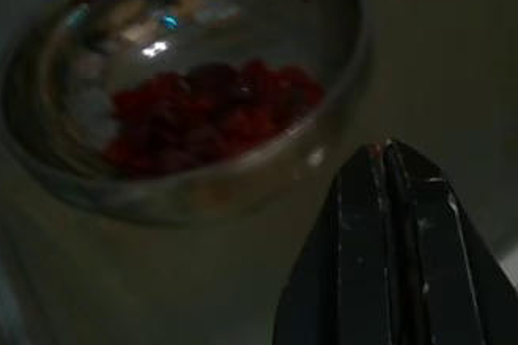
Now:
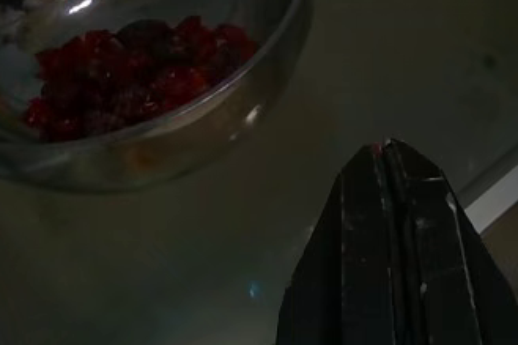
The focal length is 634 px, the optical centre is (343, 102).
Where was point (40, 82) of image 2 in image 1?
[116, 122]
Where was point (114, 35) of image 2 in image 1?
[182, 77]
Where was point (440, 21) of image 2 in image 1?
[489, 62]
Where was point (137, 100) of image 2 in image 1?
[208, 138]
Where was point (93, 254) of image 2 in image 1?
[164, 284]
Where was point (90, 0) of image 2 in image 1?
[163, 45]
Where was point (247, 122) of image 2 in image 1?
[312, 163]
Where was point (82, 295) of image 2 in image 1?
[155, 323]
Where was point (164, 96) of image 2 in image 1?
[233, 135]
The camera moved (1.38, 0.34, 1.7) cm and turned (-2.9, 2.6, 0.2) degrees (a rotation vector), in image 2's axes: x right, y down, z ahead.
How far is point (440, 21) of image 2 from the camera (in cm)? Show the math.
In image 1: (489, 62)
Lens distortion: small
With the camera's turn undone = (489, 62) rotated by (2.9, -2.6, -0.2) degrees = (459, 30)
Disparity in x = 459 - 440 = 19 px
Pixels from centre = 459 - 343 = 116 px
Depth = (focal length * move right - pixels from centre * move ahead) / disparity = (634 * 1.38 - 116 * 1.7) / 19 = (874.92 - 197.2) / 19 = 677.72 / 19 = 35.7 cm
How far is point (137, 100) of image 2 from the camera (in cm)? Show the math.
In image 1: (208, 138)
Lens distortion: small
With the camera's turn undone = (208, 138) rotated by (2.9, -2.6, -0.2) degrees = (178, 107)
Disparity in x = 178 - 137 = 41 px
Pixels from centre = 178 - 343 = -165 px
Depth = (focal length * move right - pixels from centre * move ahead) / disparity = (634 * 1.38 - (-165) * 1.7) / 41 = (874.92 - (-280.5)) / 41 = 1155.42 / 41 = 28.2 cm
